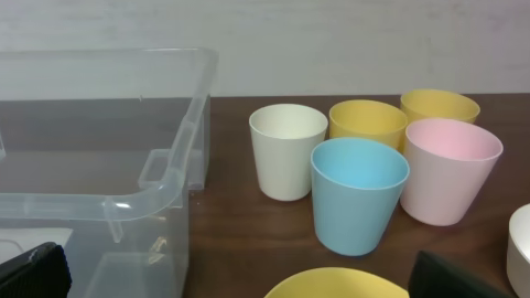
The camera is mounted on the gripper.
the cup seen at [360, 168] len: 9.9cm
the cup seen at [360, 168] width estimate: 6.4cm
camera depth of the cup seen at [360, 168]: 32.1cm
